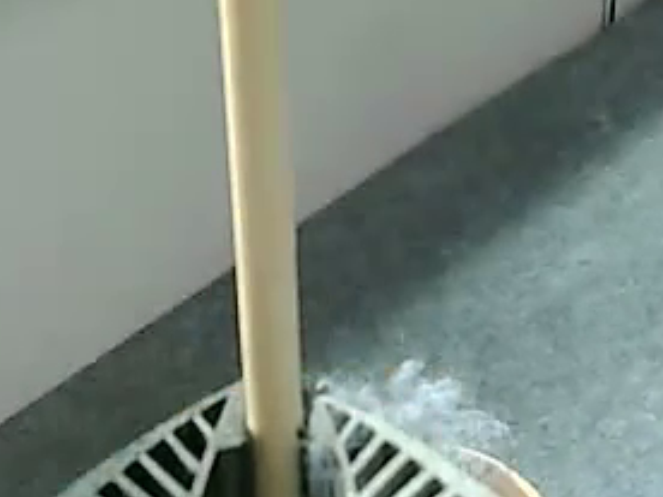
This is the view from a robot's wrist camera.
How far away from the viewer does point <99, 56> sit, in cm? roughly 51.7 centimeters
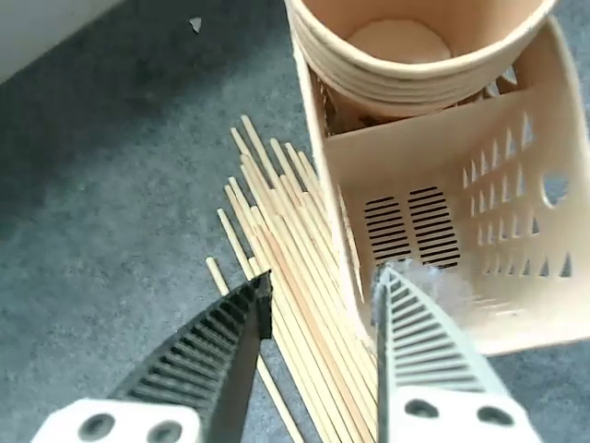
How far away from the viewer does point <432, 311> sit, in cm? roughly 10.6 centimeters
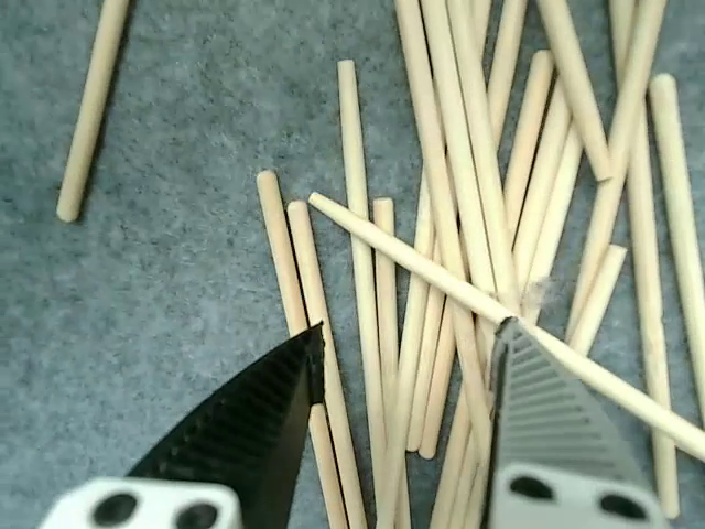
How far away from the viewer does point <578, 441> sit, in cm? roughly 8.5 centimeters
